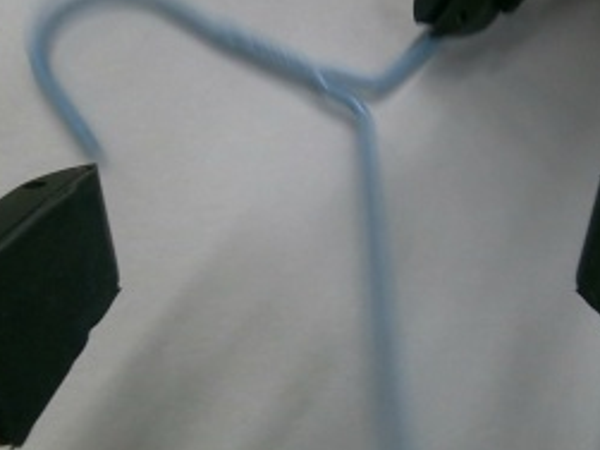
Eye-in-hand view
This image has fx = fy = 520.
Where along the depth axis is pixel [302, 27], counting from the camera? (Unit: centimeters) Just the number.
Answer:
17.8
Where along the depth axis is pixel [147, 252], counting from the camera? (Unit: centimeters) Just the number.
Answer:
13.9
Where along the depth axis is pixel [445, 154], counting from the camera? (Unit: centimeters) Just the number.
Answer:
16.7
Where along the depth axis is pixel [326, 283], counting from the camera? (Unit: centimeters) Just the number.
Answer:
14.3
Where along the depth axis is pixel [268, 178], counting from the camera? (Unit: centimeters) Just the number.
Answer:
15.3
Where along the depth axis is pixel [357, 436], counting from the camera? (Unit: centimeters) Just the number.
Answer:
12.8
